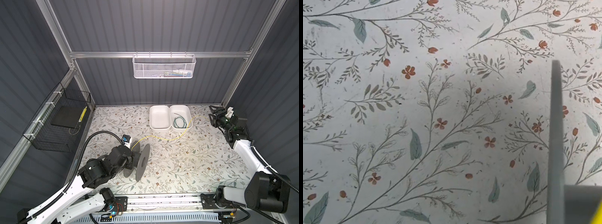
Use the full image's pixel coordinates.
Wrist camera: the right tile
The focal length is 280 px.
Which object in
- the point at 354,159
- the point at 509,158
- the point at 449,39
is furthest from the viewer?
the point at 449,39

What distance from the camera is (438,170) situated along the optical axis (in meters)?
0.344

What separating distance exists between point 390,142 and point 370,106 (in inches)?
2.04

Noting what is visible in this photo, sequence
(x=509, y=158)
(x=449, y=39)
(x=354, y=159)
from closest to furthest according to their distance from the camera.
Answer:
(x=509, y=158)
(x=354, y=159)
(x=449, y=39)

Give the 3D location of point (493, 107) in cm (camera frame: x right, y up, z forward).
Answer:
(5.1, 0.5, 35.3)

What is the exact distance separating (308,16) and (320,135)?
16.2cm

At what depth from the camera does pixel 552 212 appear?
7.3cm

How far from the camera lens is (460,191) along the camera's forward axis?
32.9 cm

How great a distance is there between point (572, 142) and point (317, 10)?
0.375 metres

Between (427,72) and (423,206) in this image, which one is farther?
(427,72)

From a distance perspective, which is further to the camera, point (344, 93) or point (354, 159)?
point (344, 93)

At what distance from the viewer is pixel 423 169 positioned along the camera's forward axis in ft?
1.145

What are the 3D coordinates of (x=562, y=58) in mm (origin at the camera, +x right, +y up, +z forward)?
(142, 66, 352)

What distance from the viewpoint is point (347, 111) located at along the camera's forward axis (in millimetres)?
398

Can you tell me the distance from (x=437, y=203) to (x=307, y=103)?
19.6 cm

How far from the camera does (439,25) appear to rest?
1.351 feet

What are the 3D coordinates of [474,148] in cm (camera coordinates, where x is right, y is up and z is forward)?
(2.7, -3.9, 34.2)

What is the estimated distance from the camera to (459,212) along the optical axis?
323 millimetres

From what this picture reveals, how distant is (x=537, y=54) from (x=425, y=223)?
0.749 ft

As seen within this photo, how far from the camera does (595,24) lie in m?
0.357

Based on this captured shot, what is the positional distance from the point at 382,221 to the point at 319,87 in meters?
0.176

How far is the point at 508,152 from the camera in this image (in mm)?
330

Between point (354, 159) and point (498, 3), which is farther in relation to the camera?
point (498, 3)
